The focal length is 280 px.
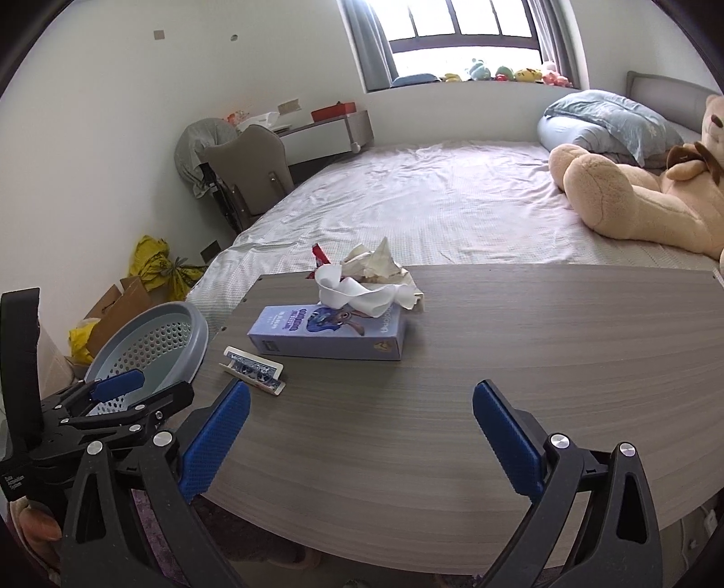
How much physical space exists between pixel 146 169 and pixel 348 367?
5.504 ft

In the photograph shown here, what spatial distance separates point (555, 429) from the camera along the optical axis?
0.487ft

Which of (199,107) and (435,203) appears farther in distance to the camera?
(199,107)

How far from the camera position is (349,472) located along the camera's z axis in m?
0.168

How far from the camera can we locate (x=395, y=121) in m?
1.509

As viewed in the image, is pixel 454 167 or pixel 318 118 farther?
pixel 318 118

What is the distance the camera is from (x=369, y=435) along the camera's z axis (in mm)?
190

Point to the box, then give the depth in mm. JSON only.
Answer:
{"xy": [329, 330], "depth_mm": 244}

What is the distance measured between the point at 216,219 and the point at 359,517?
1951 millimetres

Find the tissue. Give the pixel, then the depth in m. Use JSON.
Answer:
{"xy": [375, 271], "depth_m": 0.252}

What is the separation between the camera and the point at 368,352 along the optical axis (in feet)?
0.785

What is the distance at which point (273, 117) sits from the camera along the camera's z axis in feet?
4.107

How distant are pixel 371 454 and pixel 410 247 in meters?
0.450

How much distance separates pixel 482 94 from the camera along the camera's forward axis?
1.244 m

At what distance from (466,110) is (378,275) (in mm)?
1670

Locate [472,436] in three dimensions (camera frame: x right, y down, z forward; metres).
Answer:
(0.079, 0.101, 0.168)

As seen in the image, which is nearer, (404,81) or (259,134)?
(259,134)

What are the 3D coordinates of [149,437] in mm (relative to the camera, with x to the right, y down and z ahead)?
(-108, 71, 96)

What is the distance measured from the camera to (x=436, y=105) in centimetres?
137.6
